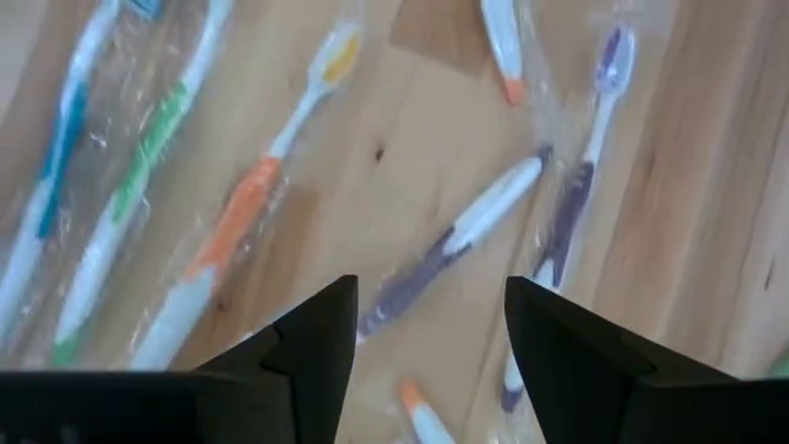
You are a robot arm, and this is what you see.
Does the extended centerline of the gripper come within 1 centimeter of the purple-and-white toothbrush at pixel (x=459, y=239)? No
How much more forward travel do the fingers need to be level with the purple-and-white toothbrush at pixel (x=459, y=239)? Around 7 centimeters
